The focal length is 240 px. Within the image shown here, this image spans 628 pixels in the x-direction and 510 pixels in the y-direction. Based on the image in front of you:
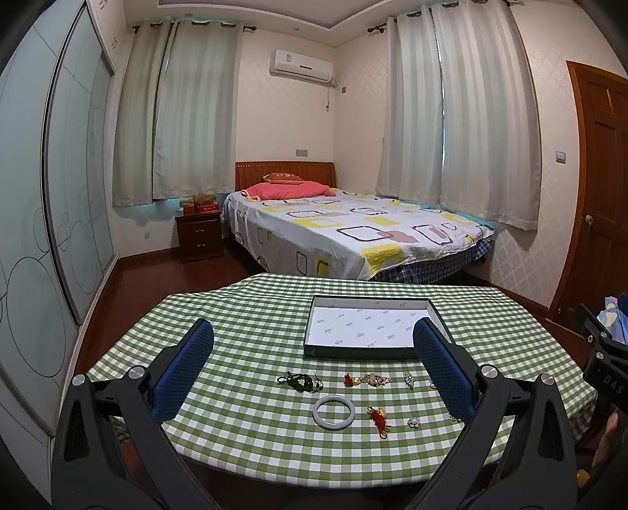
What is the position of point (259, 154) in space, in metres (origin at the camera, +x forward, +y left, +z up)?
(2.608, 0.633, 1.147)

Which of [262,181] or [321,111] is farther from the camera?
[321,111]

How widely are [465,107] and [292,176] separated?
187.4cm

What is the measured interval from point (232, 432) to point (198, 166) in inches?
97.63

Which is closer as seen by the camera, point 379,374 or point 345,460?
point 345,460

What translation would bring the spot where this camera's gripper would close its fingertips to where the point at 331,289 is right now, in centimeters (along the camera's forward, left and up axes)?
(65.1, -5.6, -8.3)

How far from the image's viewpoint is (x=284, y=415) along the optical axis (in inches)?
12.82

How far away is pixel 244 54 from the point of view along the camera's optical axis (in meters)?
2.051

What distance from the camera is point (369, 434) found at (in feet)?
0.943

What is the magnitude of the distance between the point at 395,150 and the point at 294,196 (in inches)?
44.32

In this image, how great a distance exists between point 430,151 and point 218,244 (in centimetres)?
217.7

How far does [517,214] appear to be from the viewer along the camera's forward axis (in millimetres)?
1300

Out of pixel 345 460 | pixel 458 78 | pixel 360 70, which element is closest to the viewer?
pixel 345 460

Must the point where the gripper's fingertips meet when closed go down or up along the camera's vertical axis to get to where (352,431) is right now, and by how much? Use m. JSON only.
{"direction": "down", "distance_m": 0.239}

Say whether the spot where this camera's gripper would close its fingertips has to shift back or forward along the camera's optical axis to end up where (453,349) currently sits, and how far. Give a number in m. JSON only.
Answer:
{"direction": "back", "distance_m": 0.048}

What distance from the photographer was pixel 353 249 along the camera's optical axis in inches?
35.63

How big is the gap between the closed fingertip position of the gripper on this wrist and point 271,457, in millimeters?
285

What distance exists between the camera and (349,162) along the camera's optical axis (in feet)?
9.508

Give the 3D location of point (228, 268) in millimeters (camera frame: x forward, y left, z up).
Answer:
(2077, 765, -139)

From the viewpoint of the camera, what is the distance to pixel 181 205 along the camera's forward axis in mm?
2112

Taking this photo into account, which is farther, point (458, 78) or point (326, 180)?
point (326, 180)

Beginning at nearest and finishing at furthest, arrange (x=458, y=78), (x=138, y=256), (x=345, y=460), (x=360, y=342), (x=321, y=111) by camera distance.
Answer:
(x=345, y=460), (x=360, y=342), (x=458, y=78), (x=138, y=256), (x=321, y=111)

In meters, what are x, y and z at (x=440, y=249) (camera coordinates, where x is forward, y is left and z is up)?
(1.142, -0.660, 0.019)

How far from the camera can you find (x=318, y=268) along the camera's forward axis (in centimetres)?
108.9

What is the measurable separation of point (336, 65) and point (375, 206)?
2367 millimetres

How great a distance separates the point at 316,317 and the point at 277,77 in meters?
2.952

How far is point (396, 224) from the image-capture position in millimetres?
1349
